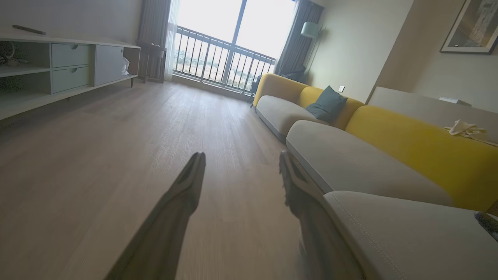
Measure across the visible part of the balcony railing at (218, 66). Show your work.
True span: about 75.6 cm
Opposite edges: (213, 83), (227, 42)
Span in the image = sqrt((227 - 213)^2 + (83 - 42)^2) = 43 px
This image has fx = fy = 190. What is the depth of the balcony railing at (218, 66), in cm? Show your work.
Distance = focal length * true span / span in the image = 190 * 75.6 / 43 = 334.0 cm
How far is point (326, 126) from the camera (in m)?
1.64
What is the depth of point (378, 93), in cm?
188.2
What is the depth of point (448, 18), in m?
1.64
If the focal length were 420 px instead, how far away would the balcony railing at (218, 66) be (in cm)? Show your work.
Distance = focal length * true span / span in the image = 420 * 75.6 / 43 = 738.4 cm
